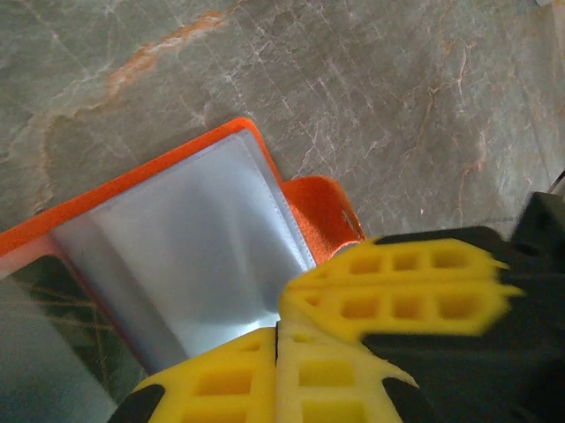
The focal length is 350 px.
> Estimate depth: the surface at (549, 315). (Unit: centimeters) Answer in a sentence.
From the viewpoint of this photo, the surface at (549, 315) is 7.8 centimeters away.
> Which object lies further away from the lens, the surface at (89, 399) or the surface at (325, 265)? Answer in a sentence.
Of the surface at (89, 399) and the surface at (325, 265), the more distant from the viewpoint is the surface at (325, 265).
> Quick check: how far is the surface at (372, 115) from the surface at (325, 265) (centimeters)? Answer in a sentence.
Taking depth into account, the surface at (372, 115) and the surface at (325, 265) are 10.2 centimeters apart.
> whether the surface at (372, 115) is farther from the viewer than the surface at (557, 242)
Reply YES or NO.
YES.
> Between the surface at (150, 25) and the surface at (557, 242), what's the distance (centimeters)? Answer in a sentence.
The estimated distance from the surface at (557, 242) to the surface at (150, 25) is 14.2 centimeters.
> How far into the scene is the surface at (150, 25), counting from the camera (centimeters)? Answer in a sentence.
The distance between the lens and the surface at (150, 25) is 11.1 centimeters.
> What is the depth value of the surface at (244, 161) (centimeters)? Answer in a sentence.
In this image, the depth of the surface at (244, 161) is roughly 11.7 centimeters.
